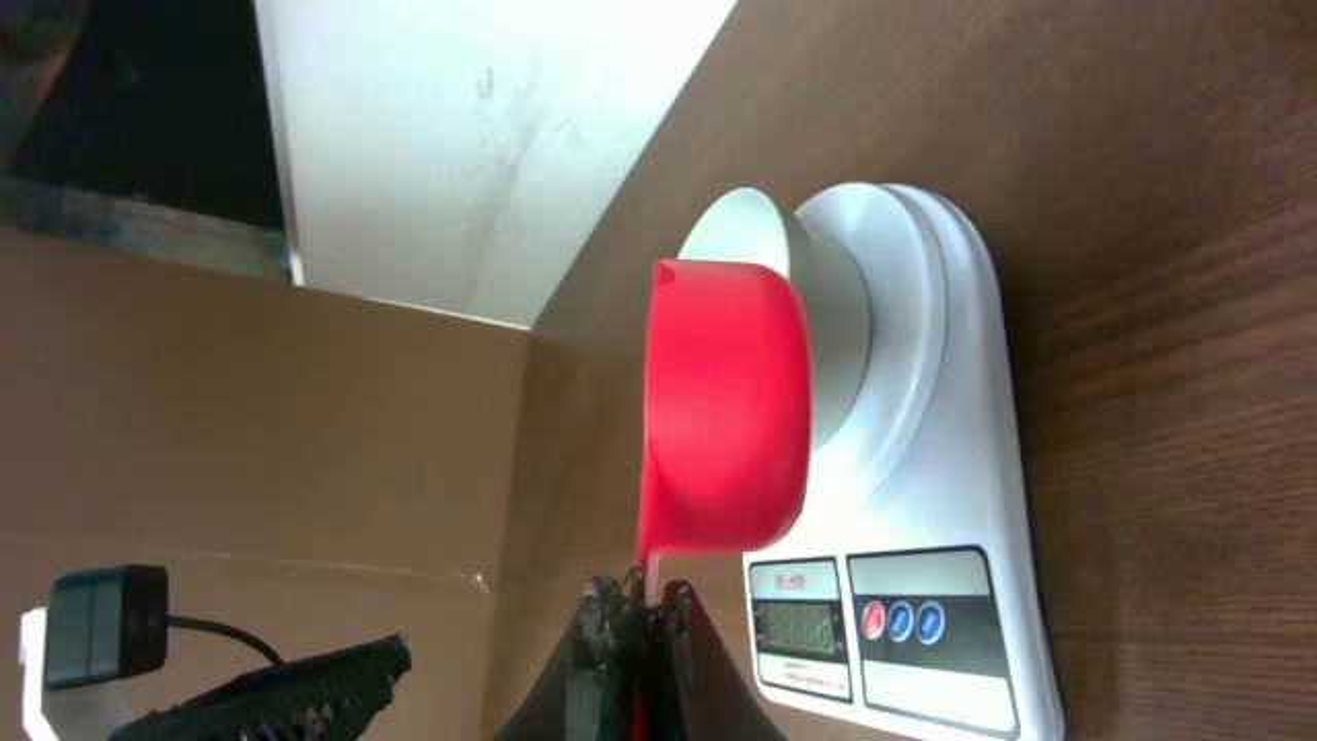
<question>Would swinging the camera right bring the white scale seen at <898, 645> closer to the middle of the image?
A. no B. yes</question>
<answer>B</answer>
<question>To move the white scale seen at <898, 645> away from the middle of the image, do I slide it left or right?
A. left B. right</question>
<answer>B</answer>
